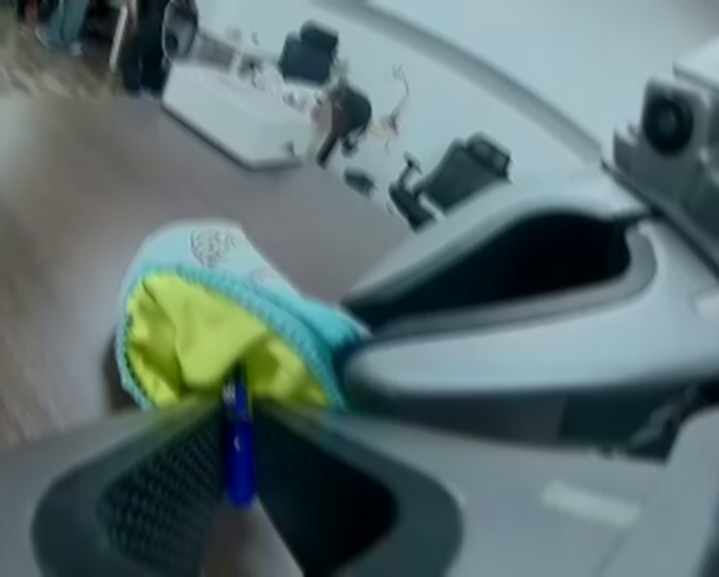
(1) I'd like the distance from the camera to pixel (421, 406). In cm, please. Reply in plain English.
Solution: 8 centimetres from the camera.
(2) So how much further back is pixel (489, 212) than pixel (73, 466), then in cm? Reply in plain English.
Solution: The gap is 6 centimetres.
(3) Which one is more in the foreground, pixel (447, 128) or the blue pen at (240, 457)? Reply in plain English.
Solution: The blue pen at (240, 457), by the look of it.
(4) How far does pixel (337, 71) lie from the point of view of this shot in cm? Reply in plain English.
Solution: Roughly 240 centimetres from the viewpoint.
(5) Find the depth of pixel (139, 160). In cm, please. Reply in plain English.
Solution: The camera is 34 centimetres from pixel (139, 160).
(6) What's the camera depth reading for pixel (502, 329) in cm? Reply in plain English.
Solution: Somewhere near 8 centimetres.
